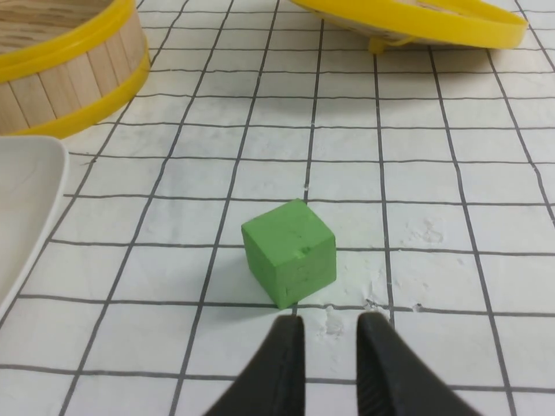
**Question:** How far into the scene is pixel <500, 214>, counting from the camera?
(A) 0.301 m (B) 0.144 m (C) 0.069 m (D) 0.626 m
**Answer:** (A)

**Question:** Tell me the distance from the viewpoint to pixel <393, 311>.
(A) 0.255 m (B) 0.543 m
**Answer:** (A)

**Question:** Depth estimate for pixel <45, 357>, please.
(A) 0.114 m (B) 0.542 m (C) 1.182 m (D) 0.249 m
**Answer:** (D)

**Question:** Which is the more faraway one, pixel <162, 37> or pixel <100, 197>?
(A) pixel <100, 197> (B) pixel <162, 37>
**Answer:** (B)

**Question:** How far off is pixel <93, 128> from whoever took this picture?
(A) 0.386 m (B) 0.806 m
**Answer:** (A)

**Question:** From where this photo was taken, how far away is pixel <496, 29>?
(A) 0.237 m (B) 0.353 m
**Answer:** (B)

**Question:** Can you estimate how far pixel <93, 128> is from pixel <162, 37>?
(A) 0.268 m (B) 0.145 m
**Answer:** (B)

